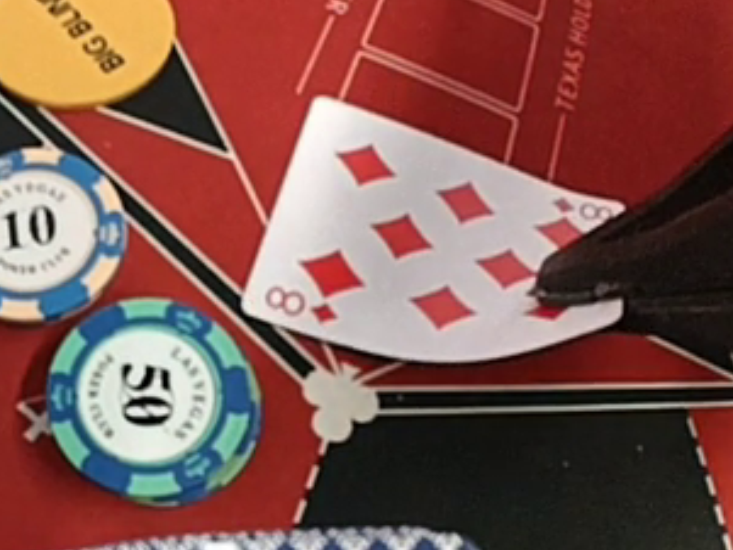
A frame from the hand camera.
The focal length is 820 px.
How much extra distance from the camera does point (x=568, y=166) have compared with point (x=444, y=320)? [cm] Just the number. 3.1
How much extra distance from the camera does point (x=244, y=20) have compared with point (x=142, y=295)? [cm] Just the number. 3.7
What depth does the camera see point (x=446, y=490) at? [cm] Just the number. 17.0
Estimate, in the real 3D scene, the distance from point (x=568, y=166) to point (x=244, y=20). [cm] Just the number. 9.3
